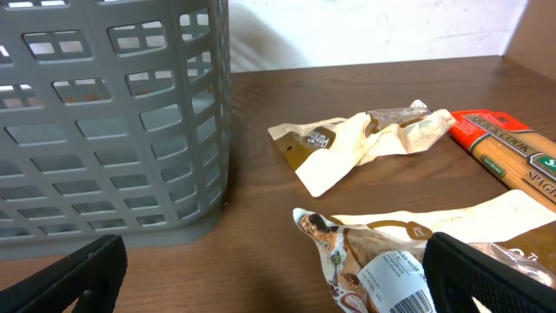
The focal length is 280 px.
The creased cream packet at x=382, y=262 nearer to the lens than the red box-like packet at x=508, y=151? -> yes
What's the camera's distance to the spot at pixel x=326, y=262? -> Close to 21.4 cm.
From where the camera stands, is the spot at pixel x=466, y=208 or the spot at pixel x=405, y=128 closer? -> That would be the spot at pixel x=466, y=208.
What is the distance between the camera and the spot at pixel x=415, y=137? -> 32.4 cm or so.
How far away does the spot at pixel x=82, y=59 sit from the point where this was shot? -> It's roughly 13.1 cm from the lens.
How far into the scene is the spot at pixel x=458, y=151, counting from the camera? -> Depth: 35.5 cm.
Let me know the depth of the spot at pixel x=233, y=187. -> Looks like 31.8 cm.
